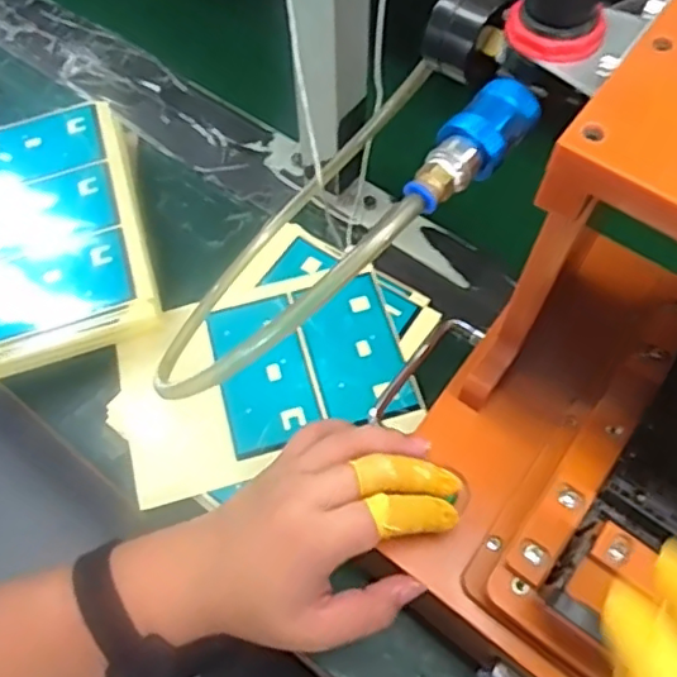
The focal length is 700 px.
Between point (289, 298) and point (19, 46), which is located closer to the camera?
point (289, 298)

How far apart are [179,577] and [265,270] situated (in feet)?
0.956

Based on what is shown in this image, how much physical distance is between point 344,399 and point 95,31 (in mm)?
509

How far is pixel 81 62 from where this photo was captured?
28.54 inches

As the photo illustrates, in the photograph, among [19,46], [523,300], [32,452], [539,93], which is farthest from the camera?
[32,452]

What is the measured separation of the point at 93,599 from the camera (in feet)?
1.293

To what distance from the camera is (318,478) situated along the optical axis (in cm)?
37.5

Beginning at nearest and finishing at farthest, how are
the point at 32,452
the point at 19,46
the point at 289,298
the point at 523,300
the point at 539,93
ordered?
the point at 539,93
the point at 523,300
the point at 289,298
the point at 19,46
the point at 32,452

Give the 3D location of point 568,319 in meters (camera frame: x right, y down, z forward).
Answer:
(0.145, -0.014, 0.454)

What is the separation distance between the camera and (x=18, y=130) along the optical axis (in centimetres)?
61.8

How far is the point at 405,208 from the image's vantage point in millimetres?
264

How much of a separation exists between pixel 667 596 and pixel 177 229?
0.493 metres

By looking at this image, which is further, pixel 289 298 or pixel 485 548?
pixel 289 298

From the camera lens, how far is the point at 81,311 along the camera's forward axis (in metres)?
0.545

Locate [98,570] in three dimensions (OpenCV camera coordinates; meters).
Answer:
(-0.136, 0.129, 0.401)

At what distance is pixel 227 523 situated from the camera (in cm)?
39.4

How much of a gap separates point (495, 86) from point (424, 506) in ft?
0.685

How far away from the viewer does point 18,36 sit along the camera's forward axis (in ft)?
2.466

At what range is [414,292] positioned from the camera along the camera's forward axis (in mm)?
596

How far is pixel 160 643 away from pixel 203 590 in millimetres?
41

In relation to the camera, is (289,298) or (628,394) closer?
(628,394)

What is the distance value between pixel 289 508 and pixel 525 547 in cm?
11.9

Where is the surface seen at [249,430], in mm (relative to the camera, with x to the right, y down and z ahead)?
(-69, 69, 544)
